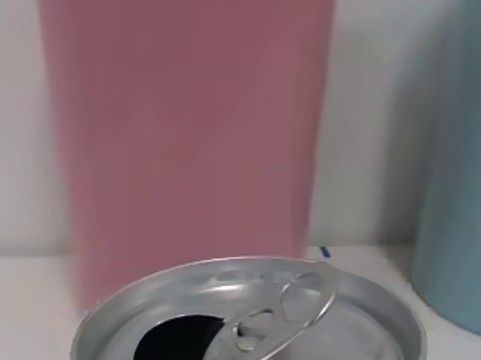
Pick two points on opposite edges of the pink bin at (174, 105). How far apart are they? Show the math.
True size: about 14.3 cm
Edge pixels: (56, 125), (323, 87)
Size in pixels = sqrt((323 - 56)^2 + (125 - 87)^2) = 270 px
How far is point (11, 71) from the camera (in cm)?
40.3
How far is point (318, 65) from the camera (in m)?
0.31
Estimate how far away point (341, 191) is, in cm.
49.3
